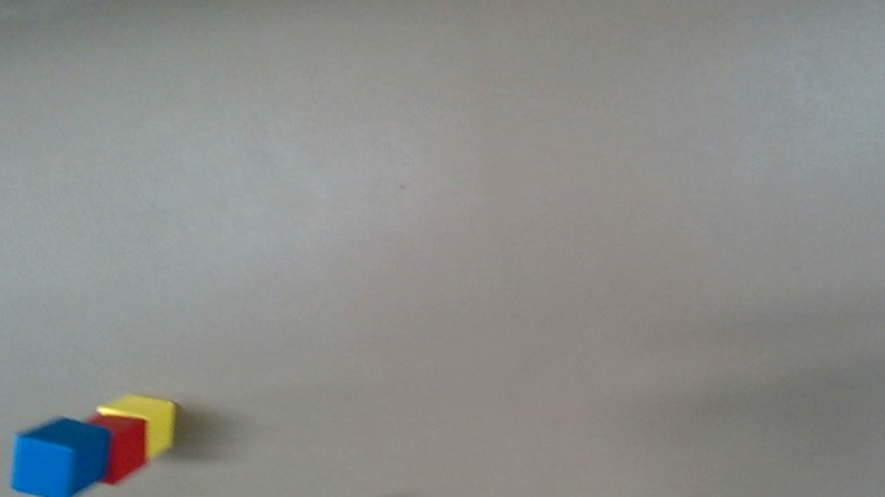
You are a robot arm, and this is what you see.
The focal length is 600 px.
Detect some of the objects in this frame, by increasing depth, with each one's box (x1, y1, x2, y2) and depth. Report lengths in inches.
red cube: [88, 415, 148, 485], 21.9 in
yellow cube: [96, 394, 177, 460], 24.0 in

